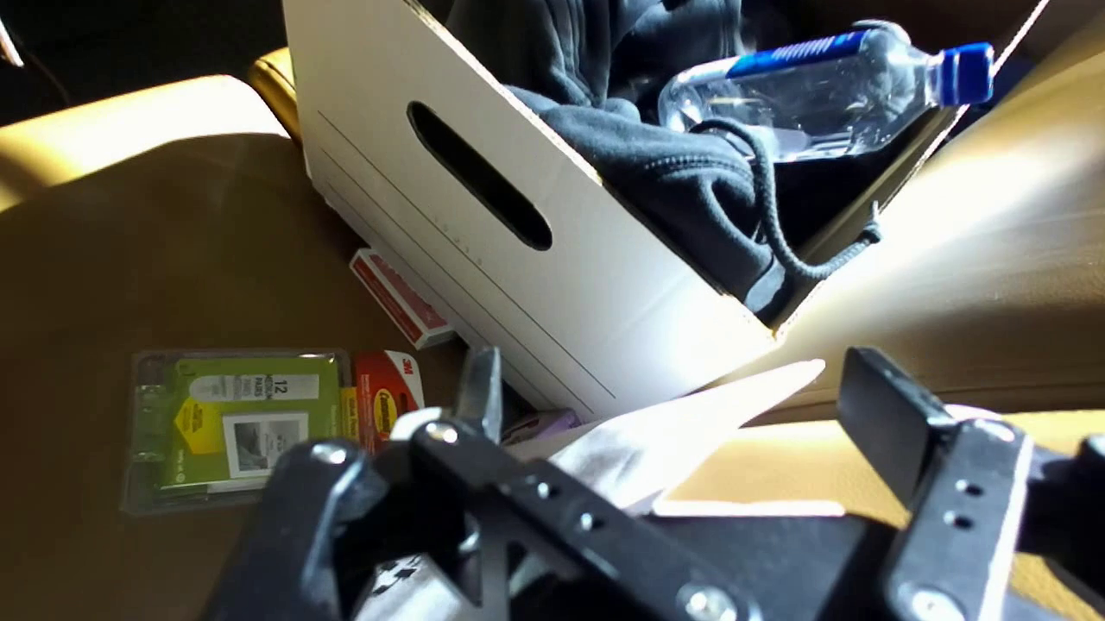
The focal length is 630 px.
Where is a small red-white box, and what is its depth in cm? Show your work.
Location: (402, 297)
Edges: (354, 257), (439, 343)
Size in the image = √((439 - 354)² + (343 - 257)²) = 121 px
Physical size ≈ 9.5 cm
Distance = focal length · physical size / size in the image = 630 · 9.5 / 121 = 49.5 cm
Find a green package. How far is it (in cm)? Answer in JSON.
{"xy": [251, 422], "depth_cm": 38.2}
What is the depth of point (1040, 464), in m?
0.11
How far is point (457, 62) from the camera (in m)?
0.28
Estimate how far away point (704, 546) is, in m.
0.09
